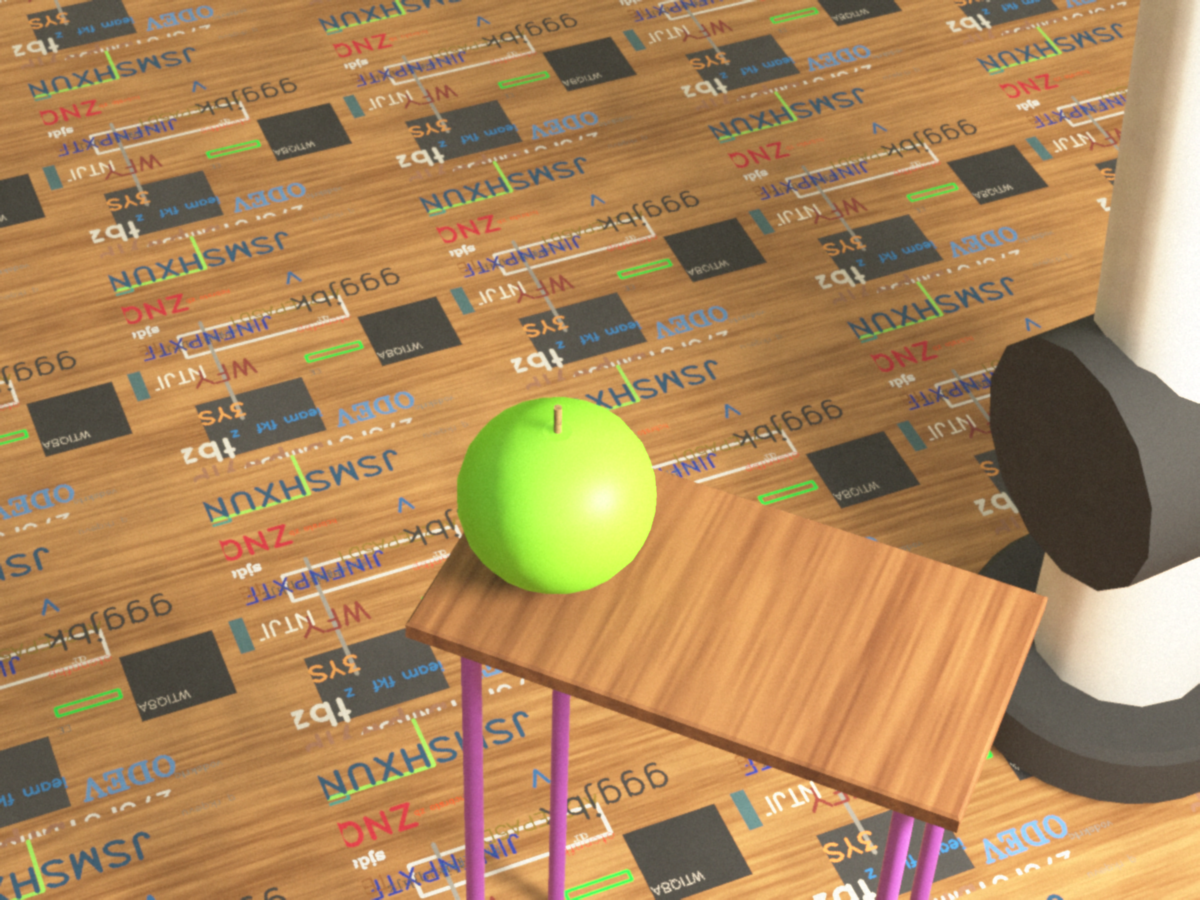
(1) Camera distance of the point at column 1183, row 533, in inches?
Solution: 36.1 inches.
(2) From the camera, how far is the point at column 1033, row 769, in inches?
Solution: 41.0 inches.
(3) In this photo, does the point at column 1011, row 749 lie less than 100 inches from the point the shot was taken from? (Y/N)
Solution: Y.
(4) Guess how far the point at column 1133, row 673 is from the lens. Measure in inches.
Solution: 40.1 inches.
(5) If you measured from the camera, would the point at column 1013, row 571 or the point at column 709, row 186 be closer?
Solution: The point at column 1013, row 571.
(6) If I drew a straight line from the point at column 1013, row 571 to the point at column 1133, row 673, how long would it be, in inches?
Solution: 3.4 inches.
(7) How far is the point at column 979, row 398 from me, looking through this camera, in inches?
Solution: 47.6 inches.
